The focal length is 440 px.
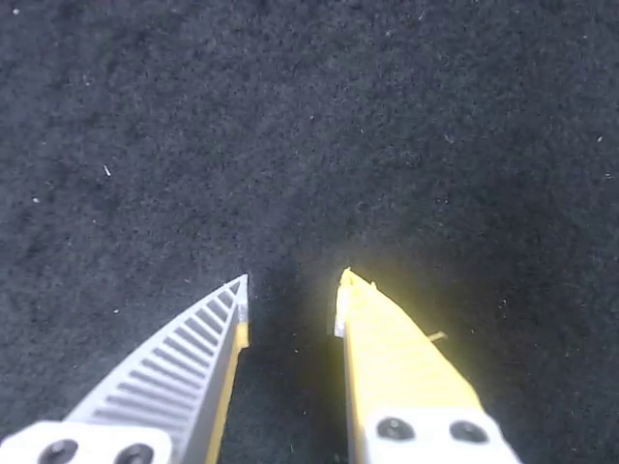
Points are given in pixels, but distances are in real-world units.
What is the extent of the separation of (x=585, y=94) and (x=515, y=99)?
2.6 cm

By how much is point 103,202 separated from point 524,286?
139mm

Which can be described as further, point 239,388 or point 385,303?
point 239,388

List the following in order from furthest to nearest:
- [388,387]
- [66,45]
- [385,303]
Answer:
[66,45] > [385,303] > [388,387]

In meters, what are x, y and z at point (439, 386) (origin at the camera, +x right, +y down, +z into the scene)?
(0.027, 0.031, 0.086)

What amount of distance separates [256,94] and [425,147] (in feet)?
0.189

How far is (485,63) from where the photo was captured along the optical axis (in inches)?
5.81

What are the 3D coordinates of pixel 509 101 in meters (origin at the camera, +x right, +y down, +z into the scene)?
(0.071, -0.042, 0.148)

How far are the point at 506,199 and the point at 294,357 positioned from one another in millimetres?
87

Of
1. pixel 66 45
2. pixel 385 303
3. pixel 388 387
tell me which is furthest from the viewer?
pixel 66 45

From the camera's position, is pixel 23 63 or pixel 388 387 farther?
pixel 23 63

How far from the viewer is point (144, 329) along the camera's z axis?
13.7cm

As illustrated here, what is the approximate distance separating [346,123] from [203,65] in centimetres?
4.9

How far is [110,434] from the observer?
2.74 inches

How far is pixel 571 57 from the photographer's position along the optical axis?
0.151 meters

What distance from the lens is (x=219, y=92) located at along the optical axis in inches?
5.48

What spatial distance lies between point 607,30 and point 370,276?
4.74 inches

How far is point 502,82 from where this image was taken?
0.148 m

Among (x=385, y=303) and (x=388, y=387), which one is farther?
(x=385, y=303)

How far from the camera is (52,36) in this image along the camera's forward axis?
0.441 ft

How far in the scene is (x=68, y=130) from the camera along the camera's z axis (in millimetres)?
135

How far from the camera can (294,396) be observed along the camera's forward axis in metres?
0.140

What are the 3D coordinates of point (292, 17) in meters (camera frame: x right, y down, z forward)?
(-0.002, -0.067, 0.141)
